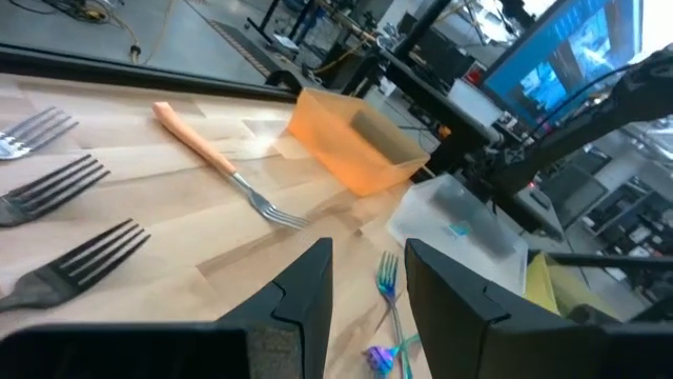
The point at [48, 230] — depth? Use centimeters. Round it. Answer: 20 centimeters or so.
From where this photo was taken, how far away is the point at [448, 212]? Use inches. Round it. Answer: About 26 inches from the camera.
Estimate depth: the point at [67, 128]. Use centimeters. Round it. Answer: Depth: 27 centimeters.
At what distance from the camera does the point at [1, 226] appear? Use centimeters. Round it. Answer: It's 19 centimeters away.
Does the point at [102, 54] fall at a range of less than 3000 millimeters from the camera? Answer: yes
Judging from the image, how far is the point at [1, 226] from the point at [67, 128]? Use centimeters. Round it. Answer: Approximately 11 centimeters.
